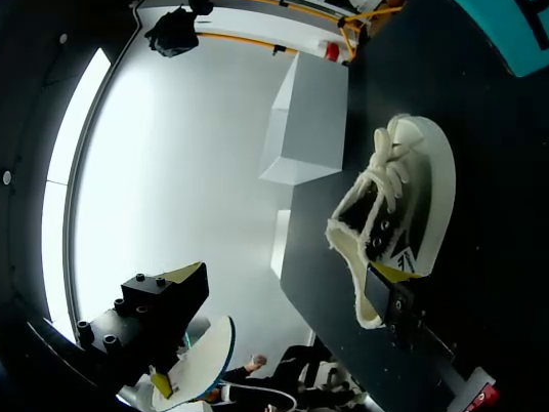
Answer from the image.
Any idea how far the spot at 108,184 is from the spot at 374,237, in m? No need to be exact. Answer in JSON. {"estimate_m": 2.0}
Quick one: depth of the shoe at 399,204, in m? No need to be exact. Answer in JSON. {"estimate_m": 0.2}
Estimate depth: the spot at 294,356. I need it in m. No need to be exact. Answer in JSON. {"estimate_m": 1.2}
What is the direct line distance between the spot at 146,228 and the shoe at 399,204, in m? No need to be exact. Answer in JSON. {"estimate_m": 1.8}
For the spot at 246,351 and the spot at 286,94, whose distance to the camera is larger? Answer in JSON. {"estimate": "spot at 246,351"}
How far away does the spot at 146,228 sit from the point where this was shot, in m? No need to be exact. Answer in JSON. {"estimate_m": 1.5}
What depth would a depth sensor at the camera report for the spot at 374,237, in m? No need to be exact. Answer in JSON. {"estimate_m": 0.2}
